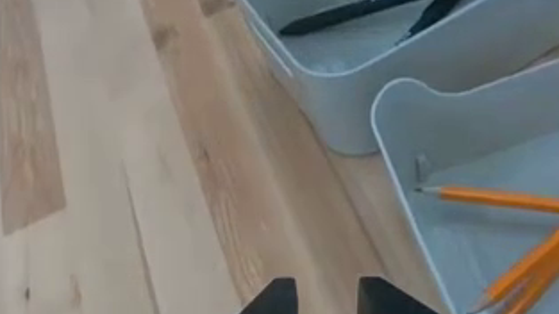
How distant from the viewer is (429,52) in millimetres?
288

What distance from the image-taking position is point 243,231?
0.331m

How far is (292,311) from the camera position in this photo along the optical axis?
9.0 cm

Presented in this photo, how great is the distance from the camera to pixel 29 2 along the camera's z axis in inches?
20.20

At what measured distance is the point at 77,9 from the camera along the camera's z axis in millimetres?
489

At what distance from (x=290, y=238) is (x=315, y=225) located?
1.6cm

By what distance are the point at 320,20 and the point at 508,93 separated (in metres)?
0.151

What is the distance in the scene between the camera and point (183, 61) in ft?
1.388

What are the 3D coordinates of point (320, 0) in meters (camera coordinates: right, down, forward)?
(0.028, -0.107, 0.408)

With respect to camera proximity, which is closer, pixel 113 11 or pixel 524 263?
pixel 524 263

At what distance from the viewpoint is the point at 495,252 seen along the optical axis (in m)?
0.287

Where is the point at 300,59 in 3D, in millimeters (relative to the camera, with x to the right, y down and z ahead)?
(14, -64, 392)

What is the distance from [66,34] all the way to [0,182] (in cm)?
14.0

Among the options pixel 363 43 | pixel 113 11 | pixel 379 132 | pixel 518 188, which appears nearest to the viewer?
pixel 379 132

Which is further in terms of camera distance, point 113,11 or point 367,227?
point 113,11

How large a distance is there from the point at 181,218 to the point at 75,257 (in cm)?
7.0

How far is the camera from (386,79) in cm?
28.5

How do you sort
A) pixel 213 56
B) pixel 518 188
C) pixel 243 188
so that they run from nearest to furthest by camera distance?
pixel 518 188
pixel 243 188
pixel 213 56

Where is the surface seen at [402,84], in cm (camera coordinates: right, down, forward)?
(5.5, -3.2, 26.2)

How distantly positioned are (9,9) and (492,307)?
0.463 metres

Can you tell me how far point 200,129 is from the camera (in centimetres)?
38.2

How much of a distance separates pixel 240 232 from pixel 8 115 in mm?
223
